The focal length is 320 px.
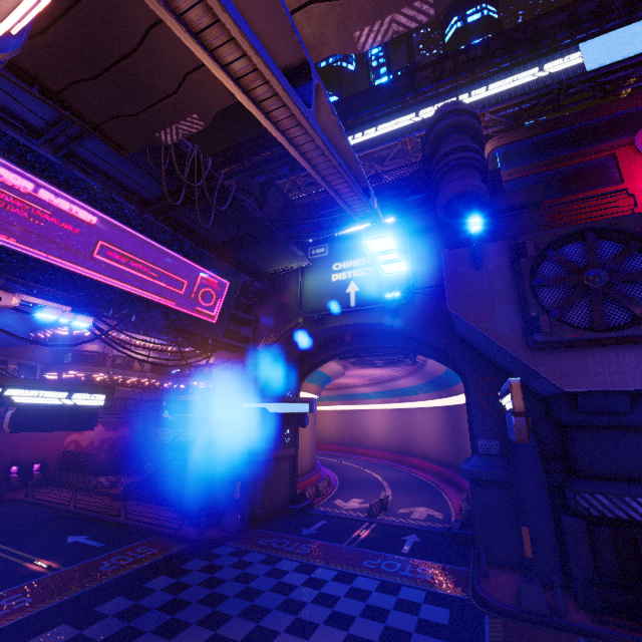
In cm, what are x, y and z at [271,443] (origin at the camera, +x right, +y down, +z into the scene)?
(-348, 861, 2248)

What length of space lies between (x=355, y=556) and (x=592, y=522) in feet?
32.3

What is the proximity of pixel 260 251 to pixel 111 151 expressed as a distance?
863 centimetres

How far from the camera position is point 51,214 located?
38.5 ft

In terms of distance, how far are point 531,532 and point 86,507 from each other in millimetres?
26752

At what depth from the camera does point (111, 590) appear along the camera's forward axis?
12.1 meters

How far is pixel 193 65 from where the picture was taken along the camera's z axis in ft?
20.3

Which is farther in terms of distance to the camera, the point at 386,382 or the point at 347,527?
the point at 386,382

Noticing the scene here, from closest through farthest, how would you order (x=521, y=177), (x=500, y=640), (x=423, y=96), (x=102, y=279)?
1. (x=500, y=640)
2. (x=102, y=279)
3. (x=521, y=177)
4. (x=423, y=96)

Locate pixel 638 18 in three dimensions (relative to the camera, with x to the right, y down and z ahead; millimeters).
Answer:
(31959, -30444, 32312)

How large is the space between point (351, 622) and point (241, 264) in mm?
17818

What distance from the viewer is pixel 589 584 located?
10.6m

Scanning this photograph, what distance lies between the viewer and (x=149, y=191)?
46.4 feet

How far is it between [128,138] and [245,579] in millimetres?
15946

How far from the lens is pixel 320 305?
842 inches

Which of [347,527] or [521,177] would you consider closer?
[347,527]

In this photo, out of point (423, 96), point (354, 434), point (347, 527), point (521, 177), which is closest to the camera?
point (347, 527)

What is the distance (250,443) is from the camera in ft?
70.6

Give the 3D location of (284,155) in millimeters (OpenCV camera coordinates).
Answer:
(-5753, -25928, 50438)

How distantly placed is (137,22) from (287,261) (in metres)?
15.1

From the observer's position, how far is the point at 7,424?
985cm

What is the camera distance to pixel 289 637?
9.67 m

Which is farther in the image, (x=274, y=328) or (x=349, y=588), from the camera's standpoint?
(x=274, y=328)
